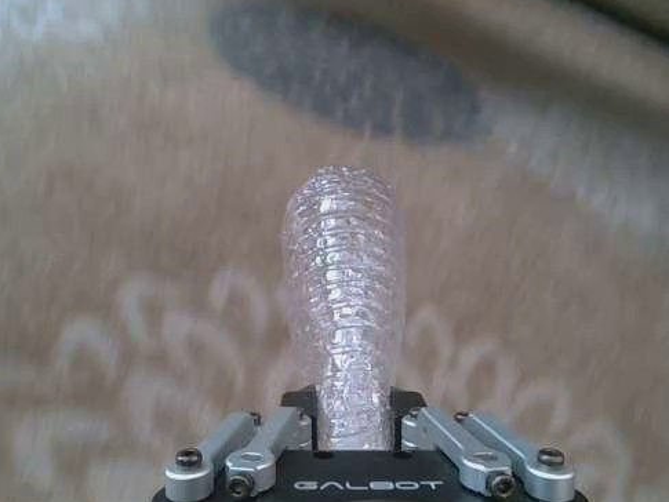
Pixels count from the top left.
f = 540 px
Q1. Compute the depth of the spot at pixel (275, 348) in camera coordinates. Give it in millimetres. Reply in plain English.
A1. Close to 358 mm.

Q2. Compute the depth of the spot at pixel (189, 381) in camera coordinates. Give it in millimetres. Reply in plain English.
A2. Close to 321 mm.

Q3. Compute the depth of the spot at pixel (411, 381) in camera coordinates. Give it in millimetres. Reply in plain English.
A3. Close to 366 mm.

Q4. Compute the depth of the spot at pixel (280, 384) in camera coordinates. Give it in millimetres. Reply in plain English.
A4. Close to 340 mm.

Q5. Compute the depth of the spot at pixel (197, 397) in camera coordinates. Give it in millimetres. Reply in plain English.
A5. Close to 314 mm.

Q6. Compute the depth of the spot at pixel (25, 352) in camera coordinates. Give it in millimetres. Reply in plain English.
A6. Close to 302 mm.

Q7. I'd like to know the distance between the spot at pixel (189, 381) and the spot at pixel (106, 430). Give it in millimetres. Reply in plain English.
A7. Approximately 55 mm.

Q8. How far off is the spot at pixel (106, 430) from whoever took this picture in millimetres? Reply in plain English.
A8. Looks like 284 mm.

